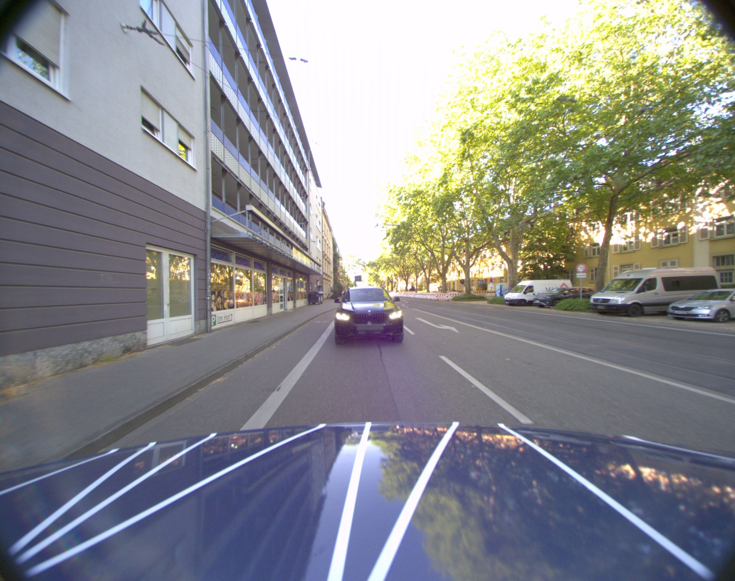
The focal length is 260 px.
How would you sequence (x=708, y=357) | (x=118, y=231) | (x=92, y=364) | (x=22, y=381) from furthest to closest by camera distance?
1. (x=708, y=357)
2. (x=118, y=231)
3. (x=92, y=364)
4. (x=22, y=381)

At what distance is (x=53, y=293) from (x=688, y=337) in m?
15.7

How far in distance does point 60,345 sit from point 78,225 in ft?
6.76

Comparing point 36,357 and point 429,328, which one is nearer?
point 36,357

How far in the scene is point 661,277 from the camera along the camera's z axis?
13760 millimetres

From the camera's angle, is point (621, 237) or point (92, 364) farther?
point (621, 237)

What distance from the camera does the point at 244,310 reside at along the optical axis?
11439 mm

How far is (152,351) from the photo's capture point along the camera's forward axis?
245 inches

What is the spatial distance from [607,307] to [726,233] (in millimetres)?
15923

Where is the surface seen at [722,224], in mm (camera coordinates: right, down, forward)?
(27116, -5285, 19808)

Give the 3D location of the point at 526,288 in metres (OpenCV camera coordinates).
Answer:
(14.00, -0.39, 23.00)

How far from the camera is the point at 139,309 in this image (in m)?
5.78

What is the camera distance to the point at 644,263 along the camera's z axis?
25.1 meters

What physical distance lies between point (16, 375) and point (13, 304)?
995 millimetres

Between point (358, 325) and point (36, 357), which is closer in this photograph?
point (36, 357)

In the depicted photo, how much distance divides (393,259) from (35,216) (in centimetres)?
6820

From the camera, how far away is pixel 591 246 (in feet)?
101

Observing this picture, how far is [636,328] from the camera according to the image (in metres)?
9.90

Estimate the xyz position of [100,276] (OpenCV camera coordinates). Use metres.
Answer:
(-5.09, -0.31, 4.90)

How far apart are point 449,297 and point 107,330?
43562mm

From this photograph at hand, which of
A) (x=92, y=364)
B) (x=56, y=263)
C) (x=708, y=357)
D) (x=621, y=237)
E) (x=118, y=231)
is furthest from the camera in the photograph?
(x=621, y=237)

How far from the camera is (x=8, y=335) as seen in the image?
3.58m

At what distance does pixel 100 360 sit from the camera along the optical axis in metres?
4.89
